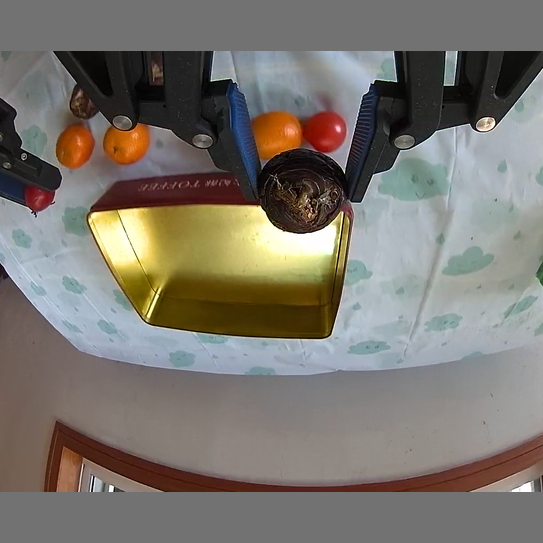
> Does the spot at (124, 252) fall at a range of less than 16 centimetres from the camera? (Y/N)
N.
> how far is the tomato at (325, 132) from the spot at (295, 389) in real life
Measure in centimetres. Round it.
About 56 centimetres.
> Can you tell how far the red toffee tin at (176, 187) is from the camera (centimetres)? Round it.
About 21 centimetres.
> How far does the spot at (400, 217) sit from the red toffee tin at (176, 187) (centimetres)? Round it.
About 20 centimetres.
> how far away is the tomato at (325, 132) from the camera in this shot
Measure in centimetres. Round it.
About 17 centimetres.
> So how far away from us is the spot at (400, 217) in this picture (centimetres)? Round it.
About 23 centimetres.
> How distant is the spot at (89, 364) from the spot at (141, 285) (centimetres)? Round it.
About 67 centimetres.
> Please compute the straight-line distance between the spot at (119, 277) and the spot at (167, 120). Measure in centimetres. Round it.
About 25 centimetres.
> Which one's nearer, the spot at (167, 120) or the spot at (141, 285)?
The spot at (167, 120).
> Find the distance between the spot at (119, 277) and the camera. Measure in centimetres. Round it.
About 27 centimetres.
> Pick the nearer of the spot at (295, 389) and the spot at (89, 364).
The spot at (295, 389).
